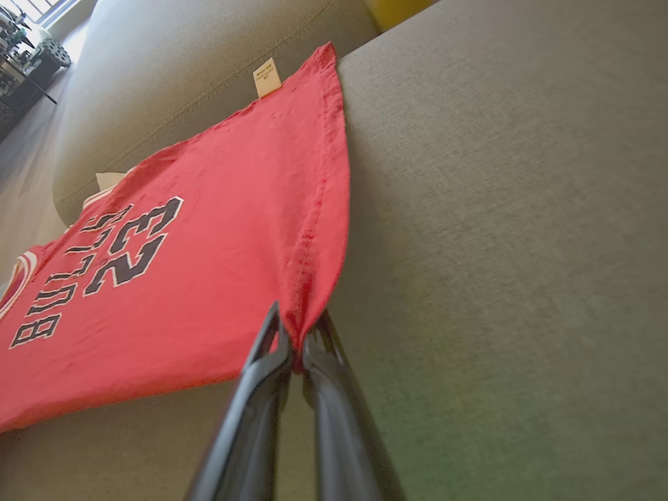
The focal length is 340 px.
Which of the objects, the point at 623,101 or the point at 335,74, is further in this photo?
the point at 335,74

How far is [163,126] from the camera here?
47.4cm

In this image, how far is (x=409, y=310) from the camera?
0.161 meters

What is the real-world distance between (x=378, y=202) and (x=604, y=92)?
12.2cm

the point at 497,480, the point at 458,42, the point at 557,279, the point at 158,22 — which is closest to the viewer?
the point at 497,480

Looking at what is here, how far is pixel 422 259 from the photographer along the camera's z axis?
17.3 centimetres

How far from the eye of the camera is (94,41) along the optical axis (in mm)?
785

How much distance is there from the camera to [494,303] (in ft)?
0.498

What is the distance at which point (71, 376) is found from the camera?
170mm

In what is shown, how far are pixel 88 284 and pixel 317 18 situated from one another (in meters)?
0.440

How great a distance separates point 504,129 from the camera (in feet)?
0.650

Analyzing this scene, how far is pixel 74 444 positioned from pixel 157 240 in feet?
0.470

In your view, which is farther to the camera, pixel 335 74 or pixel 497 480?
pixel 335 74

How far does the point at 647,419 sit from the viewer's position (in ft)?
0.386

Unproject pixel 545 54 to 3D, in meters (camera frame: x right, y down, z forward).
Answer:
(0.122, -0.113, 0.219)

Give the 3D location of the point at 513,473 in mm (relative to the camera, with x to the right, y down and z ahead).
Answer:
(63, 78, 120)

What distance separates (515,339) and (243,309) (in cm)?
11.6

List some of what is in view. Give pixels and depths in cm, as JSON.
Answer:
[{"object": "garment", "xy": [180, 277], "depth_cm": 19.5}]
